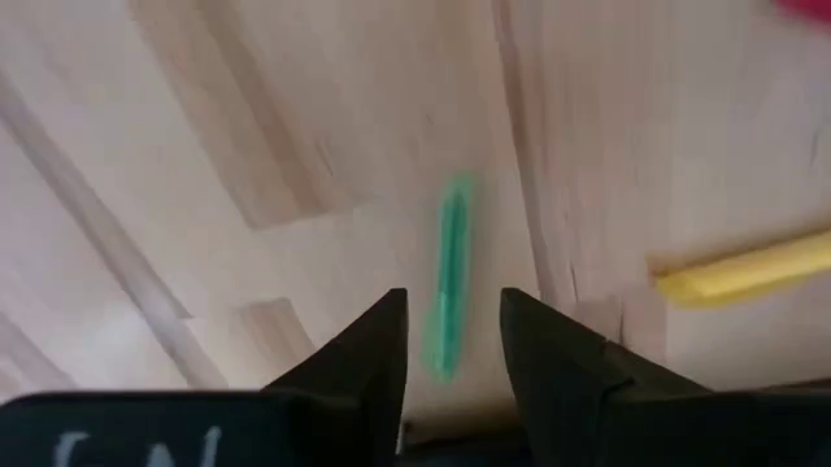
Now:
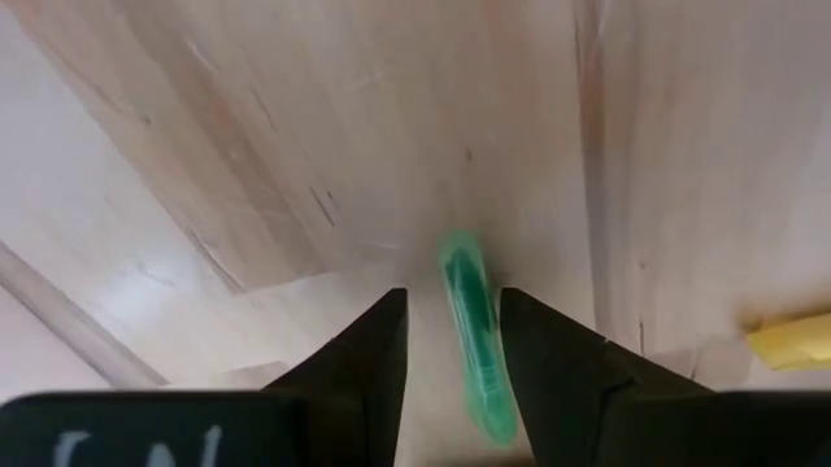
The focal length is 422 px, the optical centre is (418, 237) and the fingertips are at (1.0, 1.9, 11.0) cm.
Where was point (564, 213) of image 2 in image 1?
[502, 169]
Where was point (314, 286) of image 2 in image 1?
[316, 225]
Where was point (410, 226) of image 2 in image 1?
[391, 176]
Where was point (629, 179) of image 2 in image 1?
[547, 144]
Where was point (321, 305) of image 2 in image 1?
[321, 243]
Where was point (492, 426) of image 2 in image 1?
[436, 362]
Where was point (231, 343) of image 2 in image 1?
[246, 276]
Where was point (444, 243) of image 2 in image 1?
[415, 191]
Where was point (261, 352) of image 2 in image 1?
[270, 286]
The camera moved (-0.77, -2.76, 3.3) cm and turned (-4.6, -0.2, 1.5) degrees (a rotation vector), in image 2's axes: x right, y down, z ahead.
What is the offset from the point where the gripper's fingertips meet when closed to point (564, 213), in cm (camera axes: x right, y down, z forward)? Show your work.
Match in image 1: (502, 169)
Lens distortion: small
Corrected for the turn = (502, 169) rotated by (4.6, 0.2, -1.5) degrees = (503, 131)
Shift in y = 131 - 213 = -82 px
Pixels from centre = 131 - 237 = -106 px
Depth = (focal length * move down - pixels from centre * move ahead) / shift = (422 * (-2.76) - (-106) * 3.3) / (-82) = (-1164.72 - (-349.8)) / (-82) = -814.92 / (-82) = 9.9 cm
Right of the camera = (x - centre x) * depth / focal length = (564 - 418) * 9.9 / 422 = 3.4 cm
Down from the camera = (y - centre y) * depth / focal length = (213 - 237) * 9.9 / 422 = -0.6 cm
Offset = (right, down, depth) - fingertips = (3.4, -0.6, 9.9) - (1.0, 1.9, 11.0) = (2.4, -2.5, -1.1) cm
Between the fingers? no
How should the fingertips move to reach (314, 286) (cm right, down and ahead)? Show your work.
Match in image 1: (316, 225)
Lens distortion: small
Corrected for the turn = (316, 225) rotated by (4.6, 0.2, -1.5) degrees = (316, 194)
Shift in y = 194 - 286 = -92 px
Pixels from centre = 194 - 237 = -43 px
Depth = (focal length * move down - pixels from centre * move ahead) / shift = (422 * (-2.76) - (-43) * 3.3) / (-92) = (-1164.72 - (-141.9)) / (-92) = -1022.82 / (-92) = 11.1 cm
Right of the camera = (x - centre x) * depth / focal length = (314 - 418) * 11.1 / 422 = -2.7 cm
Down from the camera = (y - centre y) * depth / focal length = (286 - 237) * 11.1 / 422 = 1.3 cm
Offset = (right, down, depth) - fingertips = (-2.7, 1.3, 11.1) - (1.0, 1.9, 11.0) = (-3.7, -0.6, 0.1) cm
Between the fingers? maybe
